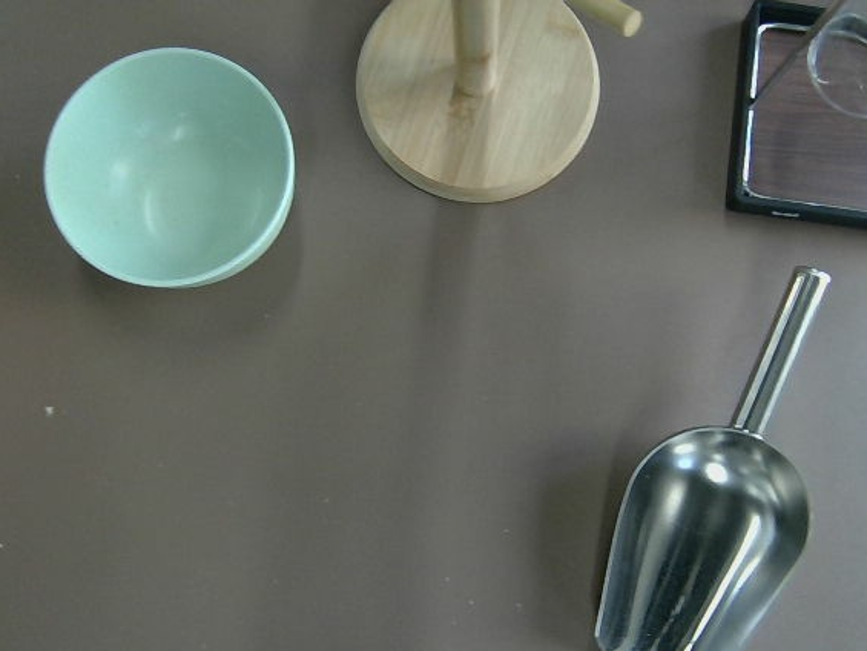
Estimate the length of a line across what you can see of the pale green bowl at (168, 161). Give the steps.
True span ≈ 13.2 cm
Edge pixels: (45, 167), (293, 167)
Span in the image = 293 - 45 = 248 px
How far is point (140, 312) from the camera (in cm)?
42.7
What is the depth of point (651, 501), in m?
0.383
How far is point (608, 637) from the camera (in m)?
0.390
